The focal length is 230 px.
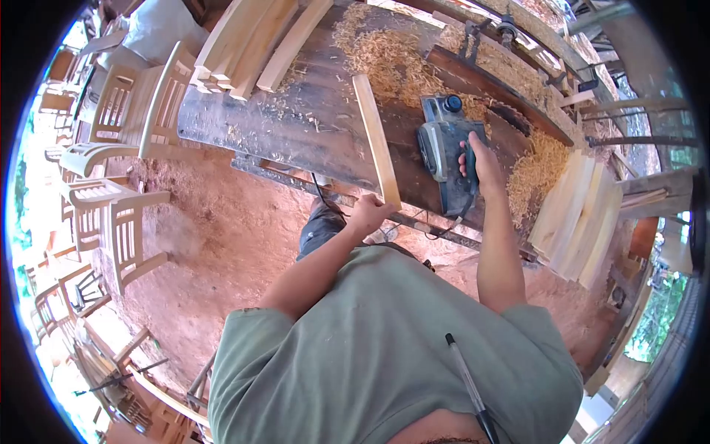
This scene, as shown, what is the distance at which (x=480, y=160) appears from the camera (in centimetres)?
39.7

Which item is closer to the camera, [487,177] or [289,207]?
[487,177]

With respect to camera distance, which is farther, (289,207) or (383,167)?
(289,207)

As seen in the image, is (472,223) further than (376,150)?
Yes

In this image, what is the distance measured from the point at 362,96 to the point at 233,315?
548mm

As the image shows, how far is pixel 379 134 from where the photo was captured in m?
0.527

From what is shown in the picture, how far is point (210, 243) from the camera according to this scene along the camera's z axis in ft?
4.373

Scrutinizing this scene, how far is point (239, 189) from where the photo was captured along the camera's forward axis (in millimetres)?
1294

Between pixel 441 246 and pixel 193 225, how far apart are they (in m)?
1.682

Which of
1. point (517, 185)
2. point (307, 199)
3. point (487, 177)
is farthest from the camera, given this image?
point (307, 199)

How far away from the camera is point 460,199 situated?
1.888ft

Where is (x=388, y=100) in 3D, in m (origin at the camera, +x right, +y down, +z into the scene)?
(0.078, -0.341, 0.558)

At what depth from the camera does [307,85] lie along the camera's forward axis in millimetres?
533

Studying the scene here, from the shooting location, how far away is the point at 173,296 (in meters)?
1.358

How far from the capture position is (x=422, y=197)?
621mm

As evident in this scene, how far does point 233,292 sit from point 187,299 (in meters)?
0.494

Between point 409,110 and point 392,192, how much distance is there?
0.792 feet

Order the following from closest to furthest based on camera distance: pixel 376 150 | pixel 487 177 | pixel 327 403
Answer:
pixel 327 403
pixel 487 177
pixel 376 150

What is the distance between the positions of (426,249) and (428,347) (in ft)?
3.969

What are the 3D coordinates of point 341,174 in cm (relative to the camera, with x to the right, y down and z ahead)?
(-5.2, -13.2, 59.4)

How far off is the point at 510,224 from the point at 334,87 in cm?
55.1

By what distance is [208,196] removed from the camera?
4.180 ft

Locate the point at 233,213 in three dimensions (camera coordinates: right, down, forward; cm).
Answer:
(-82.7, -7.0, 131.0)
